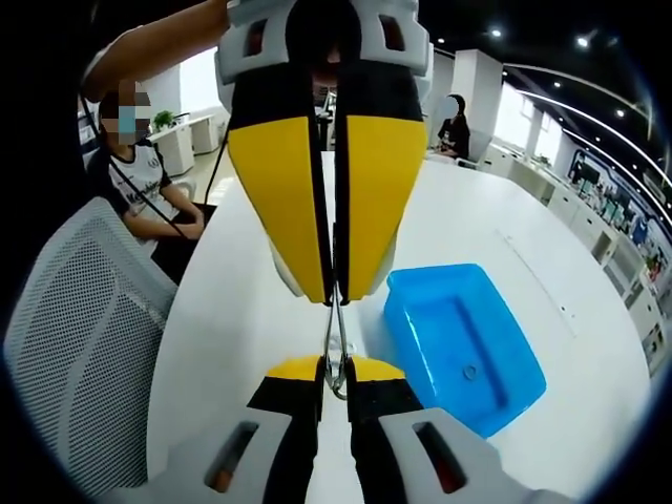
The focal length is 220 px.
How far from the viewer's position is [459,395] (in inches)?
6.15

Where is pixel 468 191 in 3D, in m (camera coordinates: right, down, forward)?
(0.380, -0.191, 0.549)

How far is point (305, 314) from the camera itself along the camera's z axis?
223mm

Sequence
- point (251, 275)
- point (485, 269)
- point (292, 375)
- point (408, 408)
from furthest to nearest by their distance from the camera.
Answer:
point (485, 269)
point (251, 275)
point (292, 375)
point (408, 408)

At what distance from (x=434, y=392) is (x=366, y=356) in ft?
0.264

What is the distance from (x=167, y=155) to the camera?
2271 millimetres

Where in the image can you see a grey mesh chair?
(75, 327)

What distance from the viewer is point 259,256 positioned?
282 mm

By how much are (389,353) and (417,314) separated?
0.059 m

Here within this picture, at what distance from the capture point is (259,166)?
48mm

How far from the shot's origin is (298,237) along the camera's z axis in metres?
0.053

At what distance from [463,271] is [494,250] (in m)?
0.192

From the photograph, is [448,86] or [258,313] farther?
[448,86]

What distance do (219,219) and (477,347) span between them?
1.378 ft

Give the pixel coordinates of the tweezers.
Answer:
(336, 341)

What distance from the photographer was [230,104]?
5.1 centimetres

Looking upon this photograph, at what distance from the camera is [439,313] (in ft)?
0.757

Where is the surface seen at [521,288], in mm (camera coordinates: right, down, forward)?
(298, 51, 269)

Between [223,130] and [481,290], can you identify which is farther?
[223,130]
